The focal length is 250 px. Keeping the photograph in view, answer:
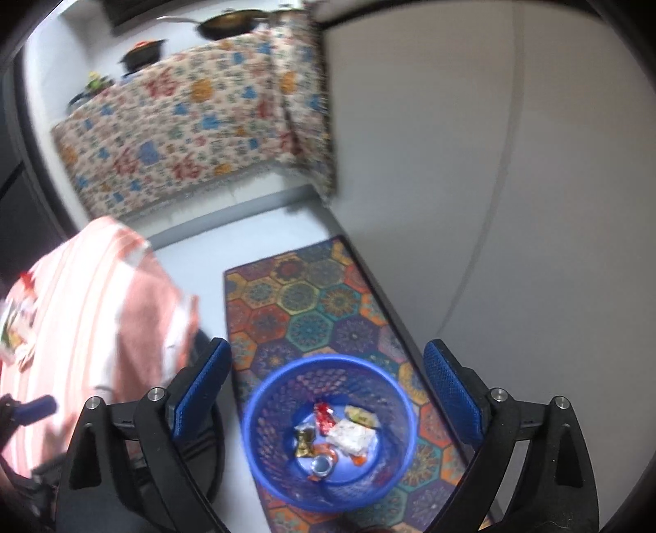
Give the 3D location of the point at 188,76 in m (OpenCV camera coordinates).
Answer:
(-0.441, -0.632, 0.541)

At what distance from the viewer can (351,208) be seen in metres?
0.662

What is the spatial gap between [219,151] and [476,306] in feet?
2.944

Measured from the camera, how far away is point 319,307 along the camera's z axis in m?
0.726

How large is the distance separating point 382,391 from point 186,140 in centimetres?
93.3

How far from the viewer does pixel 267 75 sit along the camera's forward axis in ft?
2.090

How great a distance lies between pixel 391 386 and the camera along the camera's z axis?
337mm

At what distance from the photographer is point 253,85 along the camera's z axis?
0.647m

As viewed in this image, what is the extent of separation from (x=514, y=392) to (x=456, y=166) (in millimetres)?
289

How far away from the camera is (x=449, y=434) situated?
43.6 centimetres

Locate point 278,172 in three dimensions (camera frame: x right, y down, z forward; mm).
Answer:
(-184, -394, 939)

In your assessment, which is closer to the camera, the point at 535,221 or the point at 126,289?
the point at 535,221

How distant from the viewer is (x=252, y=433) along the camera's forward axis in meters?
0.300

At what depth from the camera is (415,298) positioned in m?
0.457

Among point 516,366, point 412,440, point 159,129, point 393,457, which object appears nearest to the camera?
point 516,366

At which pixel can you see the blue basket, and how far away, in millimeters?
(263, 447), 317 millimeters

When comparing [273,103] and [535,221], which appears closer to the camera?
[535,221]

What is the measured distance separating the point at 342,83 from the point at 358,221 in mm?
347
